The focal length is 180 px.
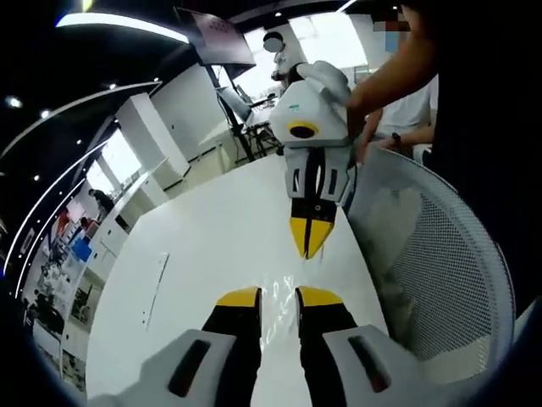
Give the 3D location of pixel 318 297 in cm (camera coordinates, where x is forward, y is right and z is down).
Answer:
(9.0, 2.5, 5.3)

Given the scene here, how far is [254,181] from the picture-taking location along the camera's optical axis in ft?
2.211

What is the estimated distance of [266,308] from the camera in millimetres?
295

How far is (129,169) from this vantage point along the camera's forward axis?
358.3cm

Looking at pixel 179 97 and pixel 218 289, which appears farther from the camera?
pixel 179 97

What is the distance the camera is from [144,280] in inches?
18.93

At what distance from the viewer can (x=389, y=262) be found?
24.8cm

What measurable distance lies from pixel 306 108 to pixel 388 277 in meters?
0.289

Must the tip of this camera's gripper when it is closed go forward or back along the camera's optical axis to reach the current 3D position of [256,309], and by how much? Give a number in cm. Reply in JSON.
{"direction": "back", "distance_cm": 4.4}

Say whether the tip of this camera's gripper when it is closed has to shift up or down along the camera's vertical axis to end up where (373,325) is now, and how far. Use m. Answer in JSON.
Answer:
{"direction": "down", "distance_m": 0.137}

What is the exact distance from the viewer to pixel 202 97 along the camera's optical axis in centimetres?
364.6

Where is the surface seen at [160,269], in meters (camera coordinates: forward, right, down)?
(0.493, -0.394, 0.225)

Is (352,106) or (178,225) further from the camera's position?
(178,225)

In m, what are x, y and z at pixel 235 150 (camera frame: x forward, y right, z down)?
(2.385, -0.550, -0.734)

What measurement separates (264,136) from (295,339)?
2199mm

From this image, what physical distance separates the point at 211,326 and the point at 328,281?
27.3 centimetres

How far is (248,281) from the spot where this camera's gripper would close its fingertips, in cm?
26.5

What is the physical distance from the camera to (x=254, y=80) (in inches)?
128.82

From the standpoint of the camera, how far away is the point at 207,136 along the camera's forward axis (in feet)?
7.484

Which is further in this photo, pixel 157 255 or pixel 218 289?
pixel 157 255

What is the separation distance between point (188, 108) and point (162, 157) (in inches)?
58.00

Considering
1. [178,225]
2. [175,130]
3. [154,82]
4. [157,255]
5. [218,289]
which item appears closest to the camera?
[218,289]

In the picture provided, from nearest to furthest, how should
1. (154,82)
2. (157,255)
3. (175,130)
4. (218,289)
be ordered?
(218,289) < (157,255) < (154,82) < (175,130)

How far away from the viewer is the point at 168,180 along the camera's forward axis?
355.9 centimetres

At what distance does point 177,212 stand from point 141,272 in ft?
1.116

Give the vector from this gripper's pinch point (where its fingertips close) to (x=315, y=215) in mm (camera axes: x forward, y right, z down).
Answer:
(64, 45, -37)

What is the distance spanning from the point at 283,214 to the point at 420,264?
35.2 cm
